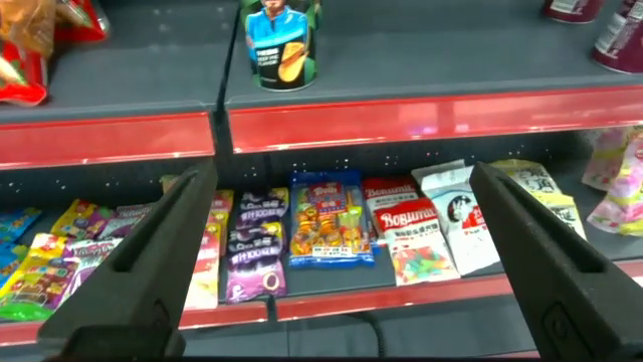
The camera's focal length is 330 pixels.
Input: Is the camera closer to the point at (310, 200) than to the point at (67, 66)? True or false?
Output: false
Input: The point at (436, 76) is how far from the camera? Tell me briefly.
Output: The point at (436, 76) sits 326 mm from the camera.
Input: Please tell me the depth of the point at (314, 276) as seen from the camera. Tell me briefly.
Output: The camera is separated from the point at (314, 276) by 632 mm.
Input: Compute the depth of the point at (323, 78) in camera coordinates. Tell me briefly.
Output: In this image, the depth of the point at (323, 78) is roughly 328 mm.
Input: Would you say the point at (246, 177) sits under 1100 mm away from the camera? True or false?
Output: true
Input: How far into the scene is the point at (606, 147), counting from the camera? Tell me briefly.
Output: Seen from the camera, the point at (606, 147) lies at a depth of 751 mm.
